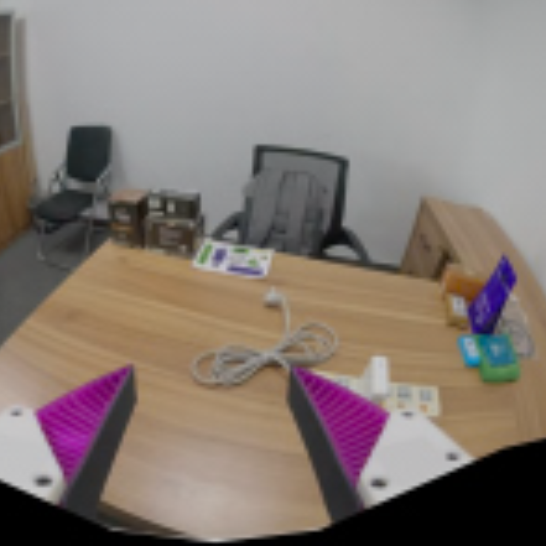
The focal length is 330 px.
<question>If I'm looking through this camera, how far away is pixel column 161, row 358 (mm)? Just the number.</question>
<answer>572</answer>
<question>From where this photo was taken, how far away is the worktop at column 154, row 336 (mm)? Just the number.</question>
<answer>609</answer>
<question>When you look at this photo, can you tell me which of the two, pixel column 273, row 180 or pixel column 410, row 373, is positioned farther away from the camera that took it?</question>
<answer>pixel column 273, row 180</answer>
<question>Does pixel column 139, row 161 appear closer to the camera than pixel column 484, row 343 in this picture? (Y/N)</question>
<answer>N</answer>
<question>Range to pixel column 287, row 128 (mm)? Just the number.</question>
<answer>1688</answer>
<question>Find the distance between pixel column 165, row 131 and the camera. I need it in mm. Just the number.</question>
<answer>1749</answer>
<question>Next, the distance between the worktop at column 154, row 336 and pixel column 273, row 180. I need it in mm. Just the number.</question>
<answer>843</answer>
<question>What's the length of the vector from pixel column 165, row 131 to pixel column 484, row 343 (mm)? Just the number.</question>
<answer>1900</answer>
